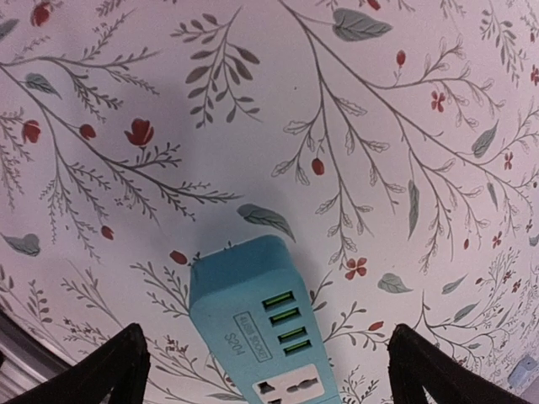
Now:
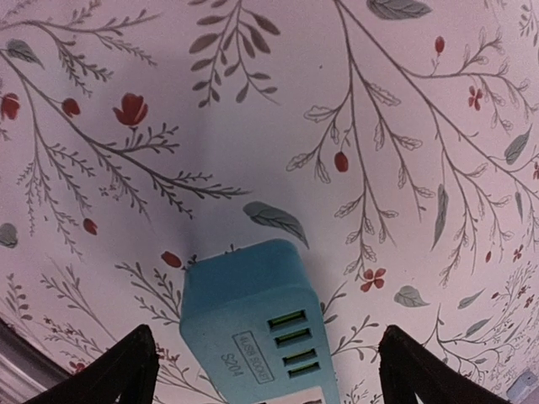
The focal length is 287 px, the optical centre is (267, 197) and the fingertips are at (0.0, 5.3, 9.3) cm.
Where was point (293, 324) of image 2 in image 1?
[284, 304]
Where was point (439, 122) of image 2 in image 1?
[404, 126]
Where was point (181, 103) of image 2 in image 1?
[181, 125]
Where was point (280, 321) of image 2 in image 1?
[272, 302]
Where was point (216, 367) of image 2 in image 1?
[221, 347]
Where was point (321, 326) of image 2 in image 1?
[308, 306]
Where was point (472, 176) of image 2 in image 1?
[440, 171]
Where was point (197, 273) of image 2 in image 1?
[201, 268]
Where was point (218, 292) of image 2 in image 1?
[219, 280]
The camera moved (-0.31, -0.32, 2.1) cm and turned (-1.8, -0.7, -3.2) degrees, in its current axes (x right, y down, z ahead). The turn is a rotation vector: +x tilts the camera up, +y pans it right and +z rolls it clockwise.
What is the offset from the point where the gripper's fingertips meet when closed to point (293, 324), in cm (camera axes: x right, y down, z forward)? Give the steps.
Match in image 1: (284, 304)
Lens distortion: too large to triangulate
Depth by eye: about 9.2 cm
Right of the camera: about 0.9 cm
Down from the camera: about 4.4 cm
Offset = (right, down, depth) - fingertips = (0.9, 4.4, 9.2) - (0.0, 5.3, 9.3) = (0.9, -0.9, -0.1) cm
Between the fingers? yes
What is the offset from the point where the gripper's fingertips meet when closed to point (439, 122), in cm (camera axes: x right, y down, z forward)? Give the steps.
Match in image 1: (404, 126)
Lens distortion: too large to triangulate
Depth by eye: about 11.0 cm
Right of the camera: about 7.7 cm
Down from the camera: about -3.4 cm
Offset = (right, down, depth) - fingertips = (7.7, -3.4, 11.0) - (0.0, 5.3, 9.3) = (7.7, -8.7, 1.7) cm
Between the fingers? no
